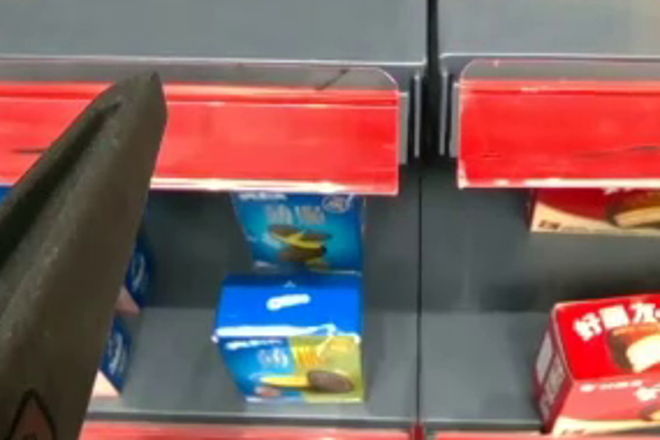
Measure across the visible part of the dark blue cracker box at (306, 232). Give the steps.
Actual size ~ 9.8 cm
Opposite edges: (244, 232), (362, 232)
Apparent size = 362 - 244 = 118 px
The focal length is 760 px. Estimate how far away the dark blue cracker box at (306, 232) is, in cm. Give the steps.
Distance = focal length * actual size / apparent size = 760 * 9.8 / 118 = 63.1 cm
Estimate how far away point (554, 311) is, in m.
0.525
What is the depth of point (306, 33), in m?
0.271
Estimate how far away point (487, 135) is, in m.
0.264
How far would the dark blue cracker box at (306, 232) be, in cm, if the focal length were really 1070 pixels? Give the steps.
Distance = focal length * actual size / apparent size = 1070 * 9.8 / 118 = 88.9 cm
